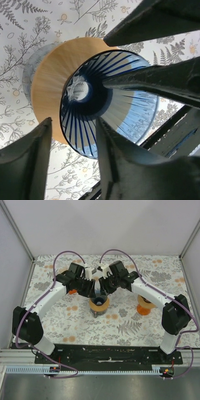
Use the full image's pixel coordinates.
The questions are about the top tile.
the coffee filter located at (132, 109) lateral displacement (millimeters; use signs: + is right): 63
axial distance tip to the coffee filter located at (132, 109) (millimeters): 33
